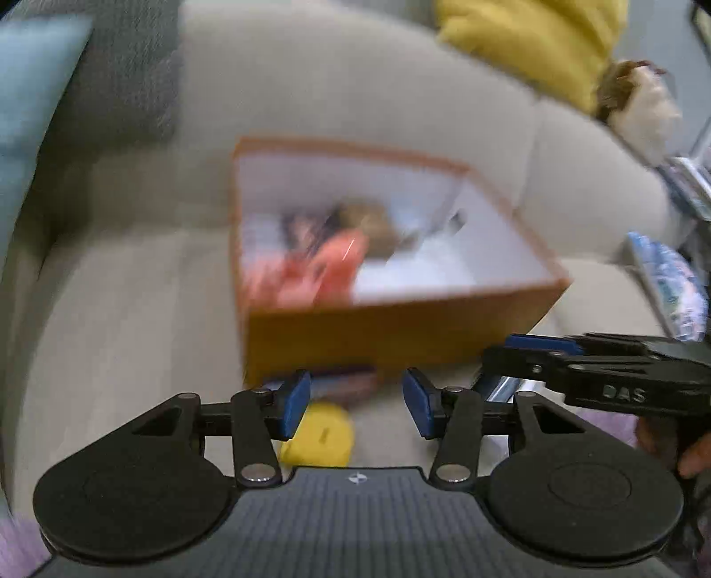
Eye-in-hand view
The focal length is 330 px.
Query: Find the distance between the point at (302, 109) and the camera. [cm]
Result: 32.4
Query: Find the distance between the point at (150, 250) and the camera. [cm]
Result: 30.4
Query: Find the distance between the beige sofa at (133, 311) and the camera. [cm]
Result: 25.5
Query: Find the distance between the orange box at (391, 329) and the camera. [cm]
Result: 22.4
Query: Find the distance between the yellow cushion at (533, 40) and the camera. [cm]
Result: 33.4
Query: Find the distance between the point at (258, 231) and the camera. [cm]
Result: 32.2
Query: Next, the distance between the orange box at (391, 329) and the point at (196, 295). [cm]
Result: 18.5
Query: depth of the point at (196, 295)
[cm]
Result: 28.5
